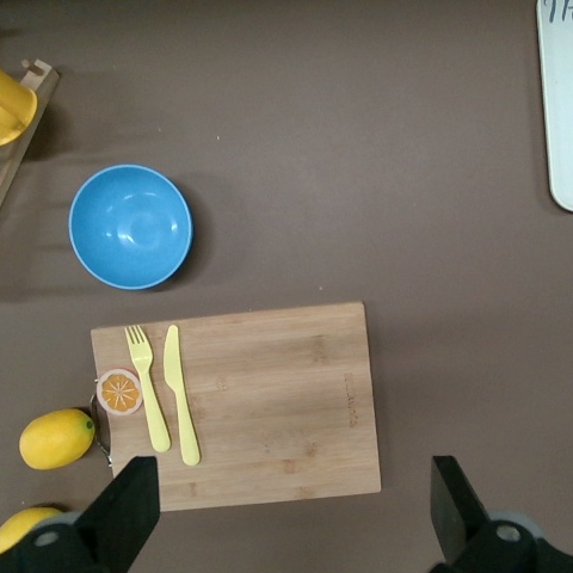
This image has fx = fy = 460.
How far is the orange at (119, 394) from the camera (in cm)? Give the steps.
Real size ≈ 5.6 cm
Edge pixels: (119, 369), (119, 414)
Size in pixels = 414 - 369 = 45 px
Distance = focal length · real size / size in pixels = 460 · 5.6 / 45 = 57.2 cm
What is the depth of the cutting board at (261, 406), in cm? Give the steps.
Real size ≈ 32.2 cm
Edge pixels: (109, 420), (372, 397)
Size in pixels = √((372 - 109)² + (420 - 397)²) = 264 px
Distance = focal length · real size / size in pixels = 460 · 32.2 / 264 = 56.1 cm
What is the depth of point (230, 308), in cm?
56.1
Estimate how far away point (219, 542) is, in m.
0.588
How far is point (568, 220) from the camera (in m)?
0.543
